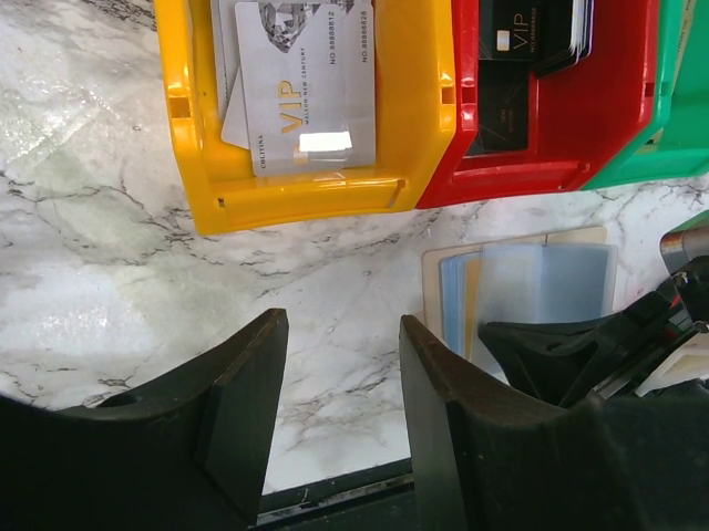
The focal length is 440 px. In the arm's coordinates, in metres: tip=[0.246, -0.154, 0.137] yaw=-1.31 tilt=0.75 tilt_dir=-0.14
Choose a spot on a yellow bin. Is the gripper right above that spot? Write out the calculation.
Yellow bin: at (227, 198)
Going straight down, the gripper lands at: (277, 264)
Gap right in the picture ≈ -0.029 m
Gap up in the picture ≈ 0.041 m
Picture right, in the arm's axes = (cos(yaw), sin(yaw)) = (cos(-1.31), sin(-1.31)) = (0.258, -0.966)
Picture up, in the arm's axes = (-sin(yaw), cos(yaw)) = (0.966, 0.258)
Move = gap right × picture right + gap up × picture up = -0.029 × (0.258, -0.966) + 0.041 × (0.966, 0.258) = (0.032, 0.039) m
New position = tip + move = (0.246, -0.154) + (0.032, 0.039) = (0.278, -0.115) m
Length of the move = √(0.032² + 0.039²) = 0.050 m
Lined up (within 0.02 m)? 0.050 ≥ 0.02, so no
